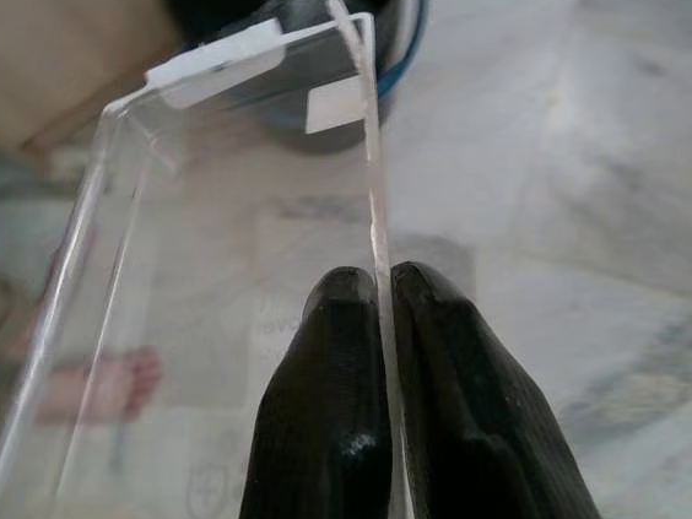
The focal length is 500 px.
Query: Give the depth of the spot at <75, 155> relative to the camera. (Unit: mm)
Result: 836 mm
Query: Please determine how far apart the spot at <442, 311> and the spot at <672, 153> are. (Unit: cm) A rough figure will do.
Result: 83 cm
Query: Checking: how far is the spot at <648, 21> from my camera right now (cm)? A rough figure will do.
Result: 77 cm
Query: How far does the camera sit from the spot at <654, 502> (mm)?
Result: 585 mm
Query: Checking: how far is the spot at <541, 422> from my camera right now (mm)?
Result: 62 mm
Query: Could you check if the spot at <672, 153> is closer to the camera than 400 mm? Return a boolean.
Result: False
